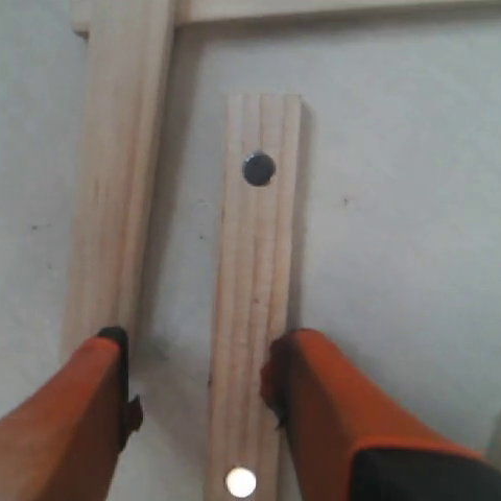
* **the two-holed wooden stick at (256, 261) left/right of gripper:** right
* **gripper-frame vertical shift to the two-holed wooden stick at (256, 261) (metres):** up 0.023
* **lens-to-two-holed wooden stick at (256, 261) distance (metres):** 0.119
